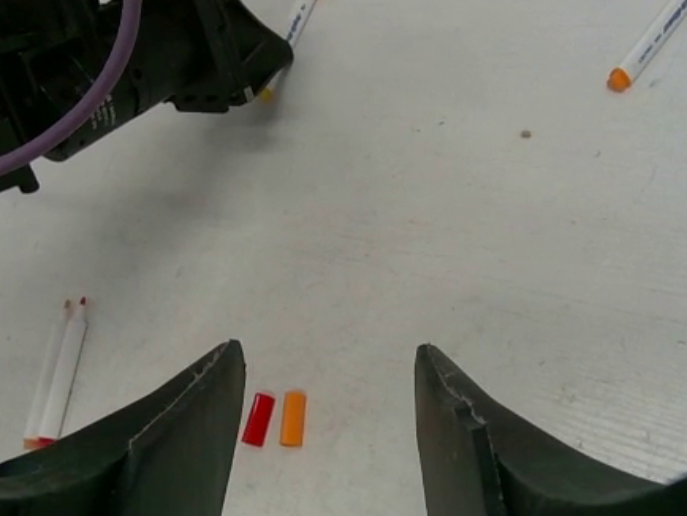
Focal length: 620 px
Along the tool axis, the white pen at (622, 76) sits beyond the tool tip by 0.233 meters.
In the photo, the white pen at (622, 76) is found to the right of the gripper.
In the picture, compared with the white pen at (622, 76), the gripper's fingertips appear lower.
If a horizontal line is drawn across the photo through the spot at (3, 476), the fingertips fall above it.
